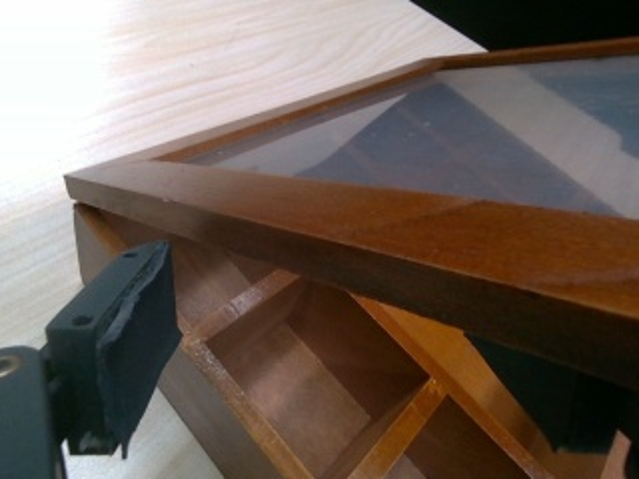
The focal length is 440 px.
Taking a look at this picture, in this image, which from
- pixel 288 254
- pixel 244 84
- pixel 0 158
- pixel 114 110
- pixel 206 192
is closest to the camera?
pixel 288 254

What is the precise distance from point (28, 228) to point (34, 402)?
171mm

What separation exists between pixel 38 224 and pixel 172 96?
0.13 meters

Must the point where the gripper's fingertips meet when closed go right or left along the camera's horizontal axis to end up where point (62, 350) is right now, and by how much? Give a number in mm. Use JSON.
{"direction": "left", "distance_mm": 38}

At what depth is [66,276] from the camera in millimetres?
184

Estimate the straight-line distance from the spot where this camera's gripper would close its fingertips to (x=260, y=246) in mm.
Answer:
29

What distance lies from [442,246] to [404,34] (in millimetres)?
482

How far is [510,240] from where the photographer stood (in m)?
0.07

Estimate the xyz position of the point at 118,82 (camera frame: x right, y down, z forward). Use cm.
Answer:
(-13.2, -10.3, 27.4)

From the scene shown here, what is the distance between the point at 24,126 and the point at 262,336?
17.6 cm

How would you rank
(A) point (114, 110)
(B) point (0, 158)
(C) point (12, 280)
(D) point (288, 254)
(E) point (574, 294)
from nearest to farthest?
(E) point (574, 294)
(D) point (288, 254)
(C) point (12, 280)
(B) point (0, 158)
(A) point (114, 110)

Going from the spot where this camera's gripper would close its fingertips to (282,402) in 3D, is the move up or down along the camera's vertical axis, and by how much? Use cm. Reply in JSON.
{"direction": "down", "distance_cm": 6.1}

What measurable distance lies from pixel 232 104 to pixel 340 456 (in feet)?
0.76

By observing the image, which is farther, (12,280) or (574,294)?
(12,280)

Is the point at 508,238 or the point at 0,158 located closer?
the point at 508,238

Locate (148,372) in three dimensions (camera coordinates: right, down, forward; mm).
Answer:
(-32, 25, 80)

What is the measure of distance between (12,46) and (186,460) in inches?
10.79

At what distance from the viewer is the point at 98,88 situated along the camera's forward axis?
0.27 m

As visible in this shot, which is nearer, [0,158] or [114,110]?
[0,158]

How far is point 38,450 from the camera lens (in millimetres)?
46

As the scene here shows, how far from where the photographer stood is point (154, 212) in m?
0.12

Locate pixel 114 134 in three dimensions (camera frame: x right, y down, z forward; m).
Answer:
(-0.121, -0.062, 0.245)

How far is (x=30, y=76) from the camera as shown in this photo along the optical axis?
0.819 ft

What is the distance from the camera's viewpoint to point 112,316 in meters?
0.07

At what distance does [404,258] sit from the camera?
0.07 m

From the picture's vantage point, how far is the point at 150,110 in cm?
26.8

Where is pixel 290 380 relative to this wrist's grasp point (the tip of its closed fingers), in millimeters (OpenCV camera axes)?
(-12, 54, 75)
